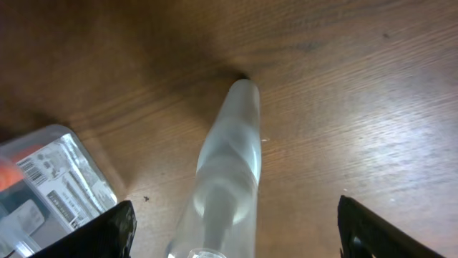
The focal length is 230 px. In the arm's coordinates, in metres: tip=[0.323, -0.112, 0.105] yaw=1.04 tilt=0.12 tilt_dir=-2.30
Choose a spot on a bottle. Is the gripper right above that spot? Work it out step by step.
Bottle: at (215, 232)
Where the gripper would land: (226, 213)
Offset right in the image ≈ -0.002 m
Offset up in the image ≈ 0.005 m (measured in the arm's xy plane; from this camera angle, the point appears below the landing spot)
Image right, in the arm's axes = (cos(yaw), sin(yaw)) = (cos(1.04), sin(1.04)) = (0.506, 0.862)
Image up, in the arm's axes = (-sin(yaw), cos(yaw)) = (-0.862, 0.506)
Move = offset right × image right + offset up × image up = -0.002 × (0.506, 0.862) + 0.005 × (-0.862, 0.506) = (-0.005, 0.001) m
Target = tip + move = (0.323, -0.112) + (-0.005, 0.001) = (0.318, -0.111) m
Length of the move = √((-0.005)² + 0.001²) = 0.005 m
Lined up (within 0.02 m)? 0.005 < 0.02, so yes
